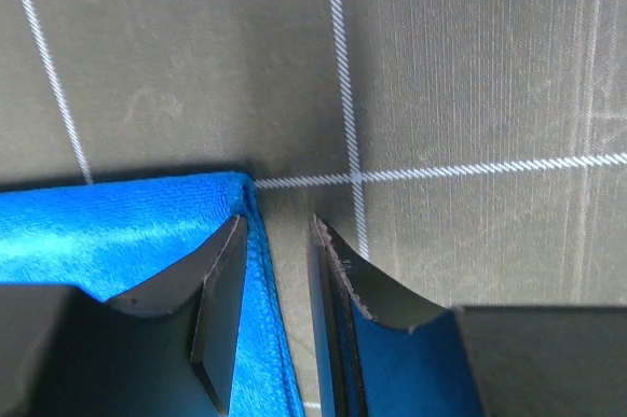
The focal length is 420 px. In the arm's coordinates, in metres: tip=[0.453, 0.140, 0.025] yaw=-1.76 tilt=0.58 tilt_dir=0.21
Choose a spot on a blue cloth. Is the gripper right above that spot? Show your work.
Blue cloth: at (103, 237)
Where the gripper would land: (279, 222)
Gap right in the image ~ -0.070 m
Gap up in the image ~ -0.011 m
Image right, in the arm's axes = (cos(yaw), sin(yaw)) = (cos(-1.76), sin(-1.76)) = (-0.188, -0.982)
Image up, in the arm's axes = (-sin(yaw), cos(yaw)) = (0.982, -0.188)
Move = gap right * image right + gap up * image up = -0.070 * (-0.188, -0.982) + (-0.011) * (0.982, -0.188) = (0.002, 0.071) m
Target = tip + move = (0.453, 0.140) + (0.002, 0.071) = (0.455, 0.211) m
Length of the move = sqrt(0.002**2 + 0.071**2) = 0.071 m
Lined up (within 0.02 m)? 0.071 >= 0.02, so no
